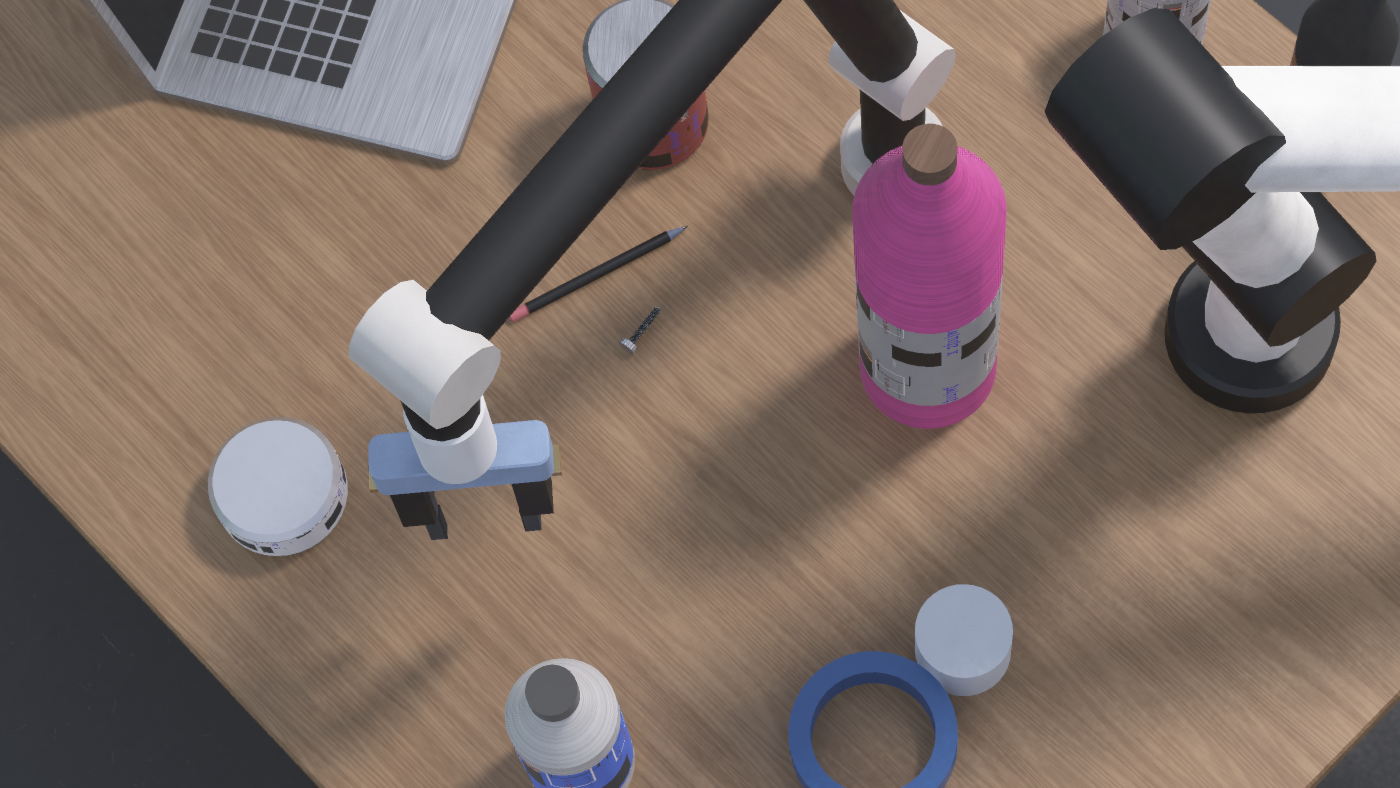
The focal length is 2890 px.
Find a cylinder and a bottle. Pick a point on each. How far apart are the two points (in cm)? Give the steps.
Cylinder: at (964, 639), depth ≈ 175.5 cm
Bottle: at (569, 727), depth ≈ 165.3 cm
Gap across the image ≈ 23.9 cm
Depth gap = 175.5 − 165.3 = 10.2 cm
Distance = √(gap across the image² + depth gap²) = √(23.9² + 10.2²) = 26.0 cm
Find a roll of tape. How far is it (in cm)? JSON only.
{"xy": [879, 673], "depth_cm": 176.9}
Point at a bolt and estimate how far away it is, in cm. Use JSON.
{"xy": [638, 332], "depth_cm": 188.0}
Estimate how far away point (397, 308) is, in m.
1.476
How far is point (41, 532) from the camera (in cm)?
251.9
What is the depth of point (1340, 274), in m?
1.691
